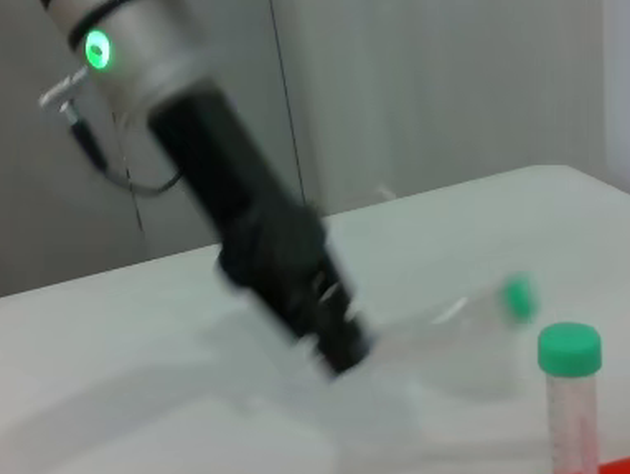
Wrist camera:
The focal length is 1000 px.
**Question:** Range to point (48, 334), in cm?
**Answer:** The camera is 72.3 cm from point (48, 334).

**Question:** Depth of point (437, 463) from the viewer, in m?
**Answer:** Estimated at 0.526 m.

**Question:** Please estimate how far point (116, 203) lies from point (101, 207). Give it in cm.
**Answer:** It comes to 2.8 cm.

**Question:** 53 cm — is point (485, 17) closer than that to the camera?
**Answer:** Nope.

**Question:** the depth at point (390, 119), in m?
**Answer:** 1.375 m, roughly.

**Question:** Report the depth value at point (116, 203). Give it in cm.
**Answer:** Close to 188.1 cm.

